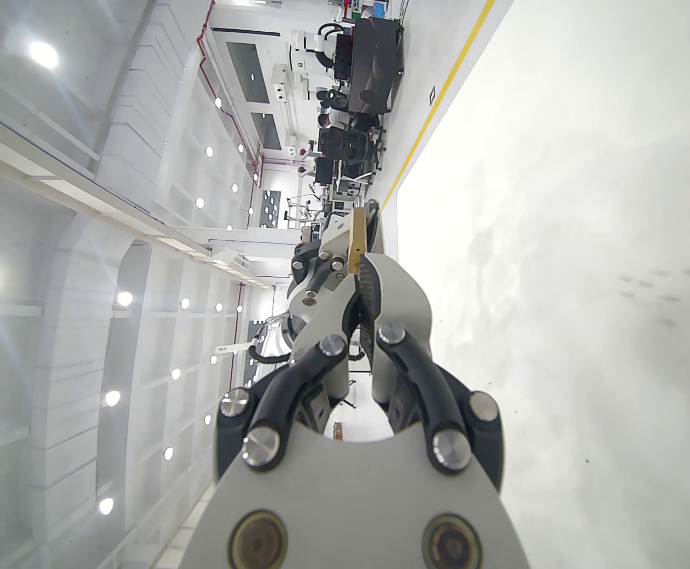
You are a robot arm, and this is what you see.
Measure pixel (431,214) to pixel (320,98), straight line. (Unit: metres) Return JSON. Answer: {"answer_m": 4.11}
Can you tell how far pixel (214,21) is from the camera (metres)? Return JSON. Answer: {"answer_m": 4.95}
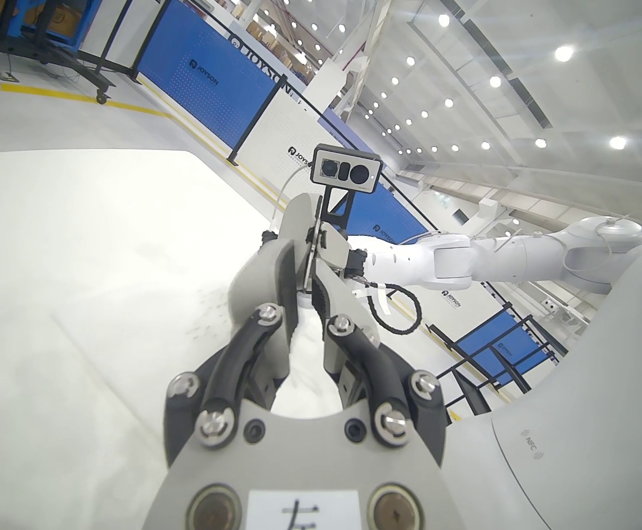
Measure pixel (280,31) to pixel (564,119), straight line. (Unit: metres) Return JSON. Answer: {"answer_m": 6.58}
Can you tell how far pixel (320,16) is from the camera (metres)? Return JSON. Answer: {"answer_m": 5.33}
